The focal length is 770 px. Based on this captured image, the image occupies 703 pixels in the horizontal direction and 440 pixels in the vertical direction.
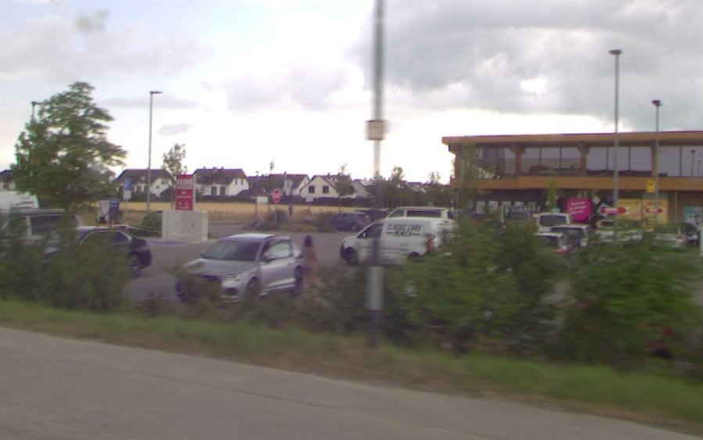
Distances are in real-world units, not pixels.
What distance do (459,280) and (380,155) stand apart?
3021mm

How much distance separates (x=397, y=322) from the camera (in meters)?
11.6

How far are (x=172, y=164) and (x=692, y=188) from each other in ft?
130

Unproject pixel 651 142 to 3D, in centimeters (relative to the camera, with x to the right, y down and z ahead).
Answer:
(2543, -642, 6809)

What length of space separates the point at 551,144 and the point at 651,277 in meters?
64.8

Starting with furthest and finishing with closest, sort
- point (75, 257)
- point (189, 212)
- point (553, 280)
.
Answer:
point (189, 212)
point (75, 257)
point (553, 280)

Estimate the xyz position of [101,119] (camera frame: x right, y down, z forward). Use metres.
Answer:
(-5.66, -2.19, 16.84)

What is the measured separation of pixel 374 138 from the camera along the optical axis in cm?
799

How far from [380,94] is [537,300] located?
4735 millimetres

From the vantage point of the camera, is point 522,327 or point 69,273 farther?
point 69,273

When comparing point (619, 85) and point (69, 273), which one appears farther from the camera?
point (619, 85)

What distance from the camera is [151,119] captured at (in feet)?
144

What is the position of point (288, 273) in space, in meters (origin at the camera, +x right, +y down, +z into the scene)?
(-1.57, 1.24, 18.90)

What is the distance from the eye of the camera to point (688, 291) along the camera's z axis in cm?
949

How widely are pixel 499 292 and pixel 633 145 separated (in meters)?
63.3

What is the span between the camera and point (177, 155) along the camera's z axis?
202 ft

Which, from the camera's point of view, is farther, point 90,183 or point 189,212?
point 189,212

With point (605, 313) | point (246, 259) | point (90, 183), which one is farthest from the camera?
point (246, 259)

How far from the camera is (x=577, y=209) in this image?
64.4m

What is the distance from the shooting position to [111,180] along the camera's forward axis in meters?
16.2

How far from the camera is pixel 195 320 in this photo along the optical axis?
13.7m

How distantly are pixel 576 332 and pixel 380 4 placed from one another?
5929 millimetres

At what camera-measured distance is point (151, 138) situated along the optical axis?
144 ft
